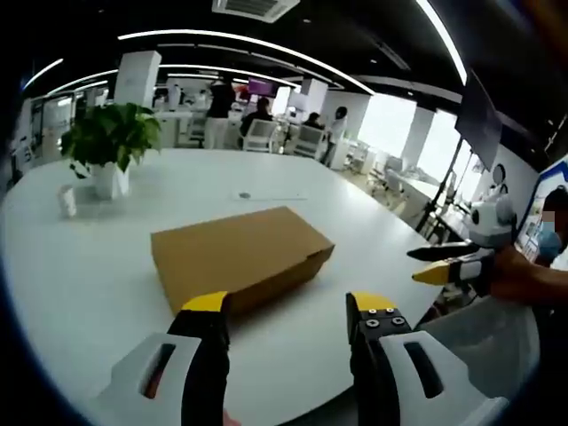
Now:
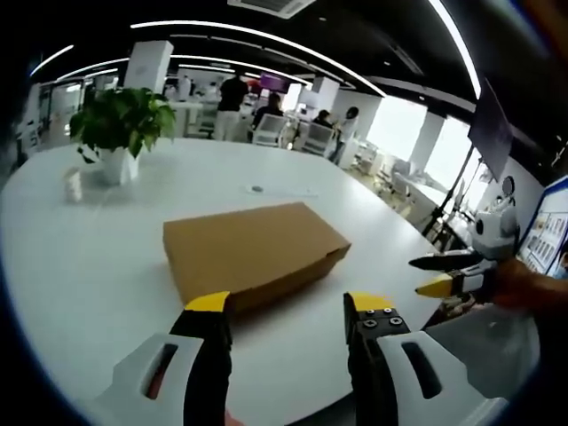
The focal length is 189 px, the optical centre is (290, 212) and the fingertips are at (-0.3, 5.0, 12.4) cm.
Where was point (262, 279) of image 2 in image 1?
[246, 282]
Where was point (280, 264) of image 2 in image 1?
[264, 267]
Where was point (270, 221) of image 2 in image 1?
[253, 226]
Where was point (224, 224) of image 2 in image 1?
[209, 231]
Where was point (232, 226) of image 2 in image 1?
[217, 233]
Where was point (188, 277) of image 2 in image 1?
[176, 284]
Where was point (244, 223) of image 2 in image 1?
[228, 229]
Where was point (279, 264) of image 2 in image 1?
[263, 266]
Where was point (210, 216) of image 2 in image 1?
[196, 225]
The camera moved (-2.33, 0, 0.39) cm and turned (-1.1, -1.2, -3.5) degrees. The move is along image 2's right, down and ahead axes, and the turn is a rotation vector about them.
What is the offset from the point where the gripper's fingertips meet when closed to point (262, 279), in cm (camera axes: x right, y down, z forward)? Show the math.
Same point in image 1: (246, 282)
Lens distortion: too large to triangulate
Depth by eye ≈ 22.6 cm
Right of the camera ≈ -3.6 cm
Down from the camera ≈ 8.4 cm
From the fingertips = (right, down, depth) - fingertips = (-3.6, 8.4, 22.6) - (-0.3, 5.0, 12.4) = (-3.3, 3.4, 10.2) cm
Would closing now pinch that exact spot? no
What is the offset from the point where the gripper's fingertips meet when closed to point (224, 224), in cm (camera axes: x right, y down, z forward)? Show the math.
Same point in image 1: (209, 231)
Lens distortion: too large to triangulate
Depth by eye ≈ 29.0 cm
Right of the camera ≈ -10.5 cm
Down from the camera ≈ 1.9 cm
From the fingertips = (right, down, depth) - fingertips = (-10.5, 1.9, 29.0) - (-0.3, 5.0, 12.4) = (-10.2, -3.1, 16.6) cm
Would closing now pinch that exact spot? no
